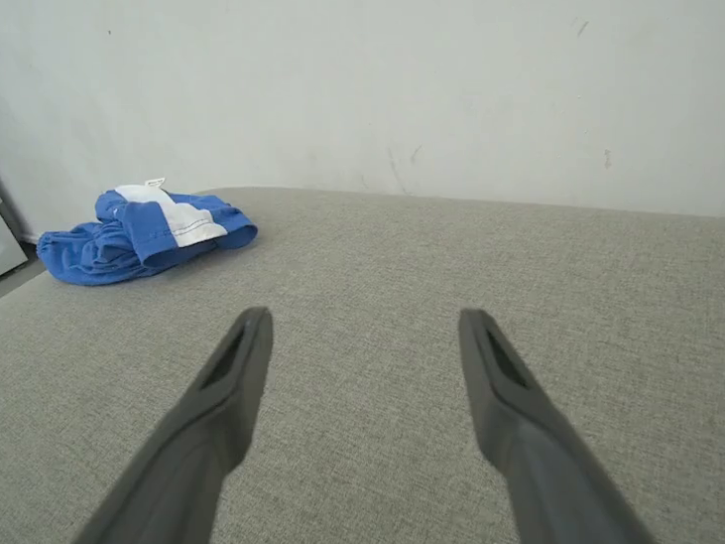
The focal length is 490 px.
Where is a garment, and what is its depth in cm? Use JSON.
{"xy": [157, 228], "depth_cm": 39.8}
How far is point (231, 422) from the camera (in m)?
0.081
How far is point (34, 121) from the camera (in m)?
1.182
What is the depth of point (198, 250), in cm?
41.9
